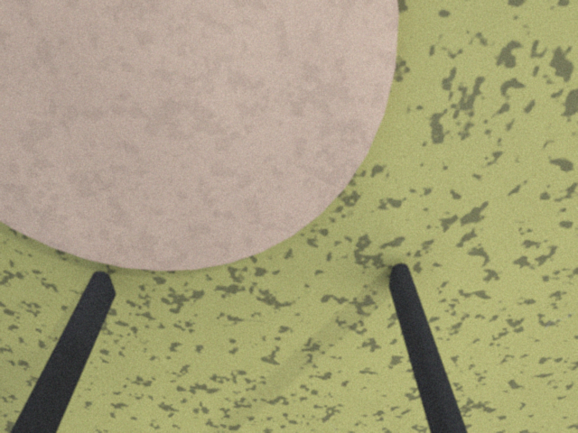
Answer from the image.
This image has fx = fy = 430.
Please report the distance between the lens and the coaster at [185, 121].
roughly 82 millimetres
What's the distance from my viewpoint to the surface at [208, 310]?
roughly 118 millimetres
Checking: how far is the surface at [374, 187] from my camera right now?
roughly 94 millimetres
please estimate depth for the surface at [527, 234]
roughly 100 millimetres
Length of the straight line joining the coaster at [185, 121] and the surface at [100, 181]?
roughly 24 millimetres
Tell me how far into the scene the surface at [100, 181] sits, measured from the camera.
roughly 90 millimetres
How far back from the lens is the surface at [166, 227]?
roughly 97 millimetres
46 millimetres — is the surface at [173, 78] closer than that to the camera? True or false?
false
